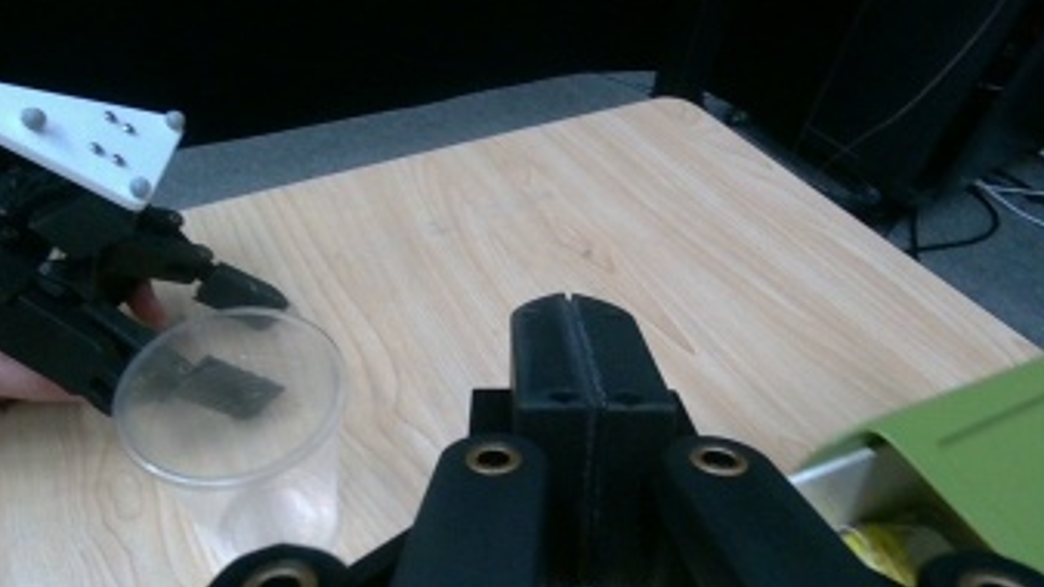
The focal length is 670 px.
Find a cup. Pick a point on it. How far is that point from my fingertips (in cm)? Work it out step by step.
Where the fingertips would meet: pixel (552, 363), depth ≈ 11.2 cm
Cup: pixel (230, 393), depth ≈ 23.9 cm
Ahead = object depth − fingertip depth = 23.9 − 11.2 = 12.7 cm
Right of the fingertips ≈ -10.5 cm
Down from the fingertips ≈ 1.9 cm
Straight-line distance = √(ahead² + right² + down²) = √(12.7² + (-10.5)² + 1.9²) = 16.6 cm
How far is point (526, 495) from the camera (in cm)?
6.7
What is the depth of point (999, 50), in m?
1.21
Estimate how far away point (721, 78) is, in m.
1.57
